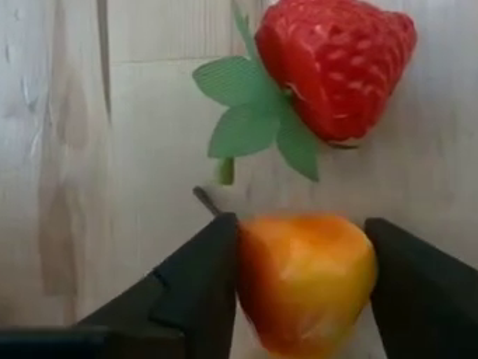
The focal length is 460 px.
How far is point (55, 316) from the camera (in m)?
0.12
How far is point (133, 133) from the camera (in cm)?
11.8
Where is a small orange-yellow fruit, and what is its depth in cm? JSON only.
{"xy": [307, 265], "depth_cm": 8.5}
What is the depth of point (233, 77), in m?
0.09
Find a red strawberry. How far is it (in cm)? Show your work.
Location: (335, 44)
Edge pixels: (261, 23), (392, 91)
Span in the image = √((392 − 261)² + (91 − 23)²) = 148 px
Actual span ≈ 2.8 cm
Distance = focal length × actual span / span in the image = 460 × 2.8 / 148 = 8.7 cm
